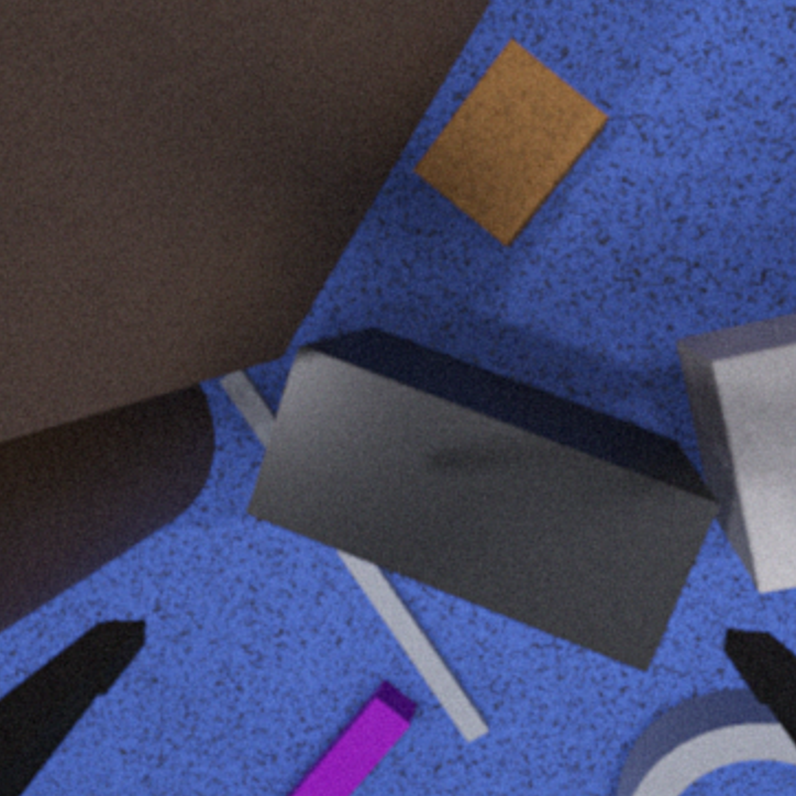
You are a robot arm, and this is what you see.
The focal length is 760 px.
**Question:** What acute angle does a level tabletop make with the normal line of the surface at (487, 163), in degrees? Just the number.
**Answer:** 90

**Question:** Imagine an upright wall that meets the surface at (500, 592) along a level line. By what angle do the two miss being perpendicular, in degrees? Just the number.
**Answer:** 0

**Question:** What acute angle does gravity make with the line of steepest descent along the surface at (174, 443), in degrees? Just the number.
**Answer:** 1

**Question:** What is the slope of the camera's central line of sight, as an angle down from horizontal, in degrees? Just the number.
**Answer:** 74

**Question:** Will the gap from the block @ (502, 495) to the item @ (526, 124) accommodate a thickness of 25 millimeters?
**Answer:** Yes.

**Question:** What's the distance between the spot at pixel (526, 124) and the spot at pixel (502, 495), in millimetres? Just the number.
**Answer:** 127

